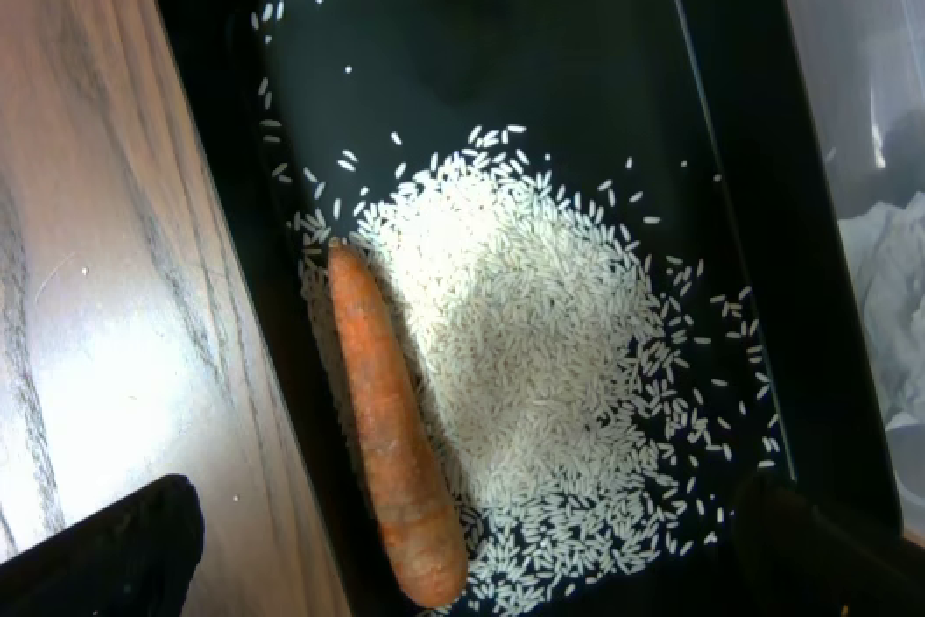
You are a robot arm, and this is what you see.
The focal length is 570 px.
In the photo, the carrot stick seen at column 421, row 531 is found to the left of the gripper.
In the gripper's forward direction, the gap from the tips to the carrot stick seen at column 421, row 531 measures 6 cm.
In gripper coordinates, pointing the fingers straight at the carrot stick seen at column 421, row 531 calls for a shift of 1 cm to the left and 8 cm down.
